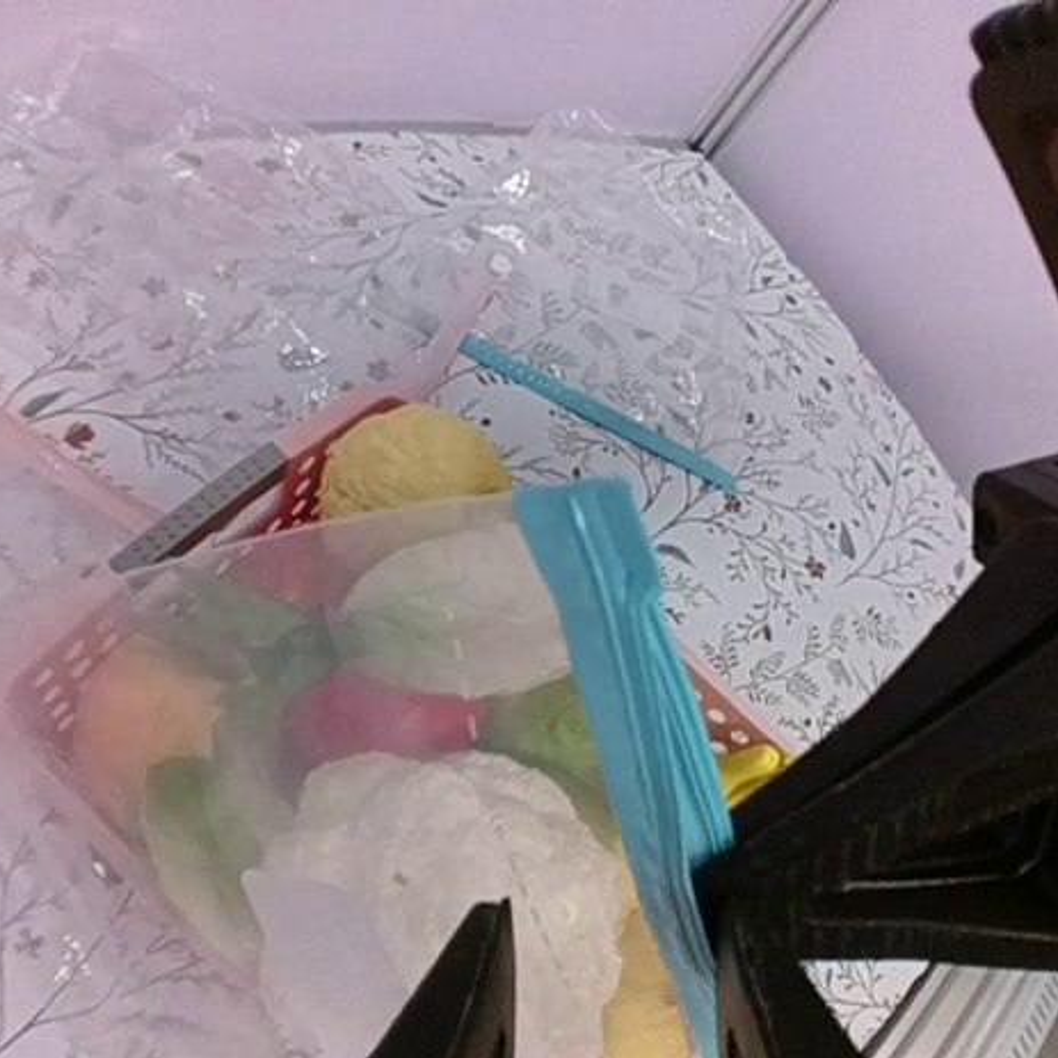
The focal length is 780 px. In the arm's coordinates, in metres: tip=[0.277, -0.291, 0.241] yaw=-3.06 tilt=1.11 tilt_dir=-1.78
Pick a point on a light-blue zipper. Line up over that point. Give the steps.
Light-blue zipper: at (663, 839)
Spot straight below the gripper: (410, 951)
Error right in the image ≈ 0.001 m
Error up in the image ≈ 0.012 m
Image right, in the arm's axes = (cos(yaw), sin(yaw)) = (cos(-3.06), sin(-3.06)) = (-0.997, -0.082)
Image up, in the arm's axes = (-sin(yaw), cos(yaw)) = (0.082, -0.997)
Move = error right × image right + error up × image up = 0.001 × (-0.997, -0.082) + 0.012 × (0.082, -0.997) = (0.000, -0.012) m
Target = tip + move = (0.277, -0.291) + (0.000, -0.012) = (0.277, -0.303) m
Distance to move = √(0.000² + (-0.012)²) = 0.012 m
Already lined up (within 0.02 m)? 0.012 < 0.02, so yes
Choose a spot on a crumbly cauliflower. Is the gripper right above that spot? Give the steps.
Crumbly cauliflower: at (426, 839)
Spot straight below the gripper: (410, 951)
Error right in the image ≈ 0.002 m
Error up in the image ≈ 0.030 m
Image right, in the arm's axes = (cos(yaw), sin(yaw)) = (cos(-3.06), sin(-3.06)) = (-0.997, -0.082)
Image up, in the arm's axes = (-sin(yaw), cos(yaw)) = (0.082, -0.997)
Move = error right × image right + error up × image up = 0.002 × (-0.997, -0.082) + 0.030 × (0.082, -0.997) = (0.000, -0.030) m
Target = tip + move = (0.277, -0.291) + (0.000, -0.030) = (0.277, -0.321) m
Distance to move = √(0.000² + (-0.030)²) = 0.030 m
Lined up (within 0.02 m)? 0.030 ≥ 0.02, so no
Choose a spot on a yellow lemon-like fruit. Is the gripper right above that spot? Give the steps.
Yellow lemon-like fruit: at (410, 455)
Spot straight below the gripper: (410, 951)
Error right in the image ≈ -0.014 m
Error up in the image ≈ 0.159 m
Image right, in the arm's axes = (cos(yaw), sin(yaw)) = (cos(-3.06), sin(-3.06)) = (-0.997, -0.082)
Image up, in the arm's axes = (-sin(yaw), cos(yaw)) = (0.082, -0.997)
Move = error right × image right + error up × image up = -0.014 × (-0.997, -0.082) + 0.159 × (0.082, -0.997) = (0.027, -0.157) m
Target = tip + move = (0.277, -0.291) + (0.027, -0.157) = (0.304, -0.448) m
Distance to move = √(0.027² + (-0.157)²) = 0.159 m
Lined up (within 0.02 m)? 0.159 ≥ 0.02, so no
